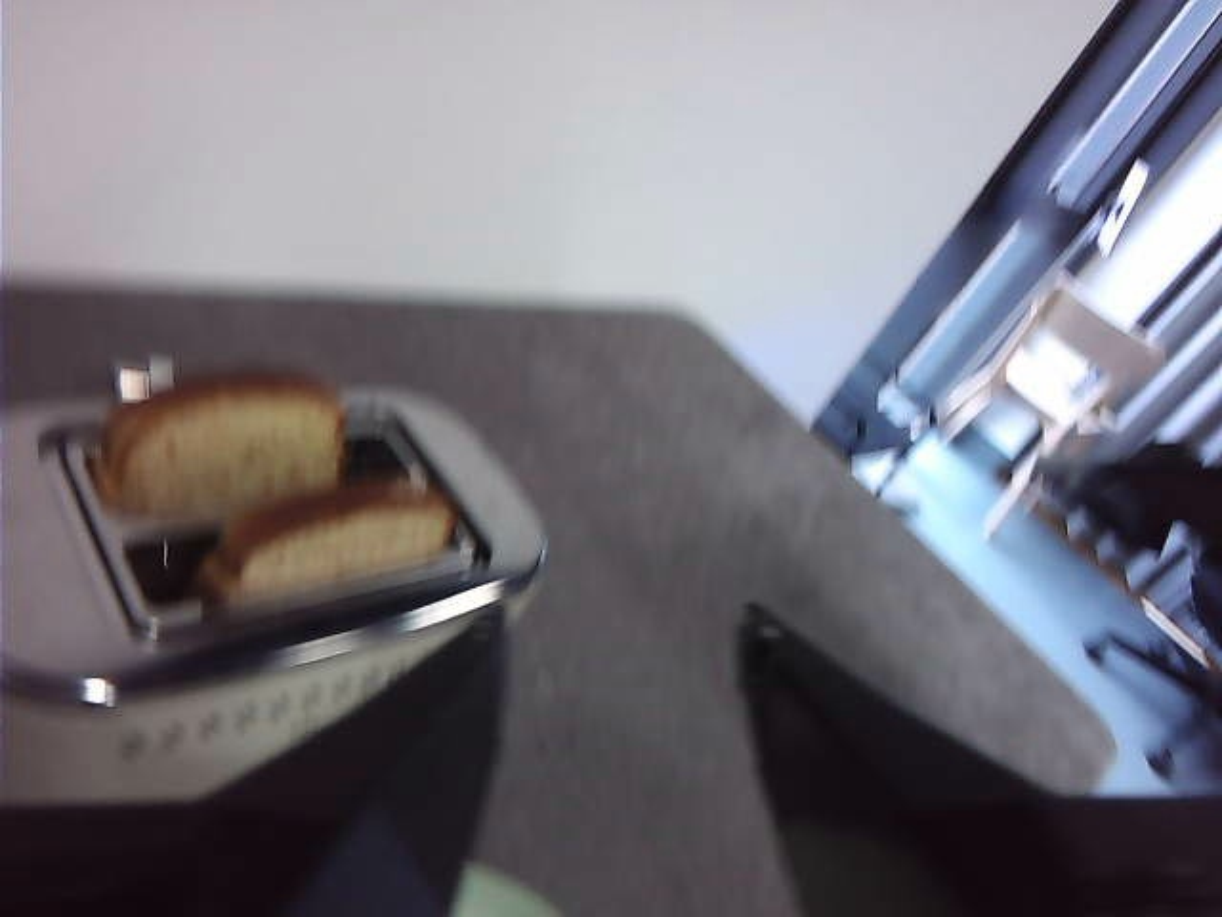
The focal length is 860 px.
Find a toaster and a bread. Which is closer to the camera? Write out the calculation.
Toaster: at (142, 696), depth ≈ 30.3 cm
Bread: at (222, 444), depth ≈ 38.1 cm
Compare the depths: 30.3 < 38.1
Closer to the camera: toaster
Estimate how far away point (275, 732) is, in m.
0.372
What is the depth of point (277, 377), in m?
0.388
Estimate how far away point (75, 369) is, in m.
0.646
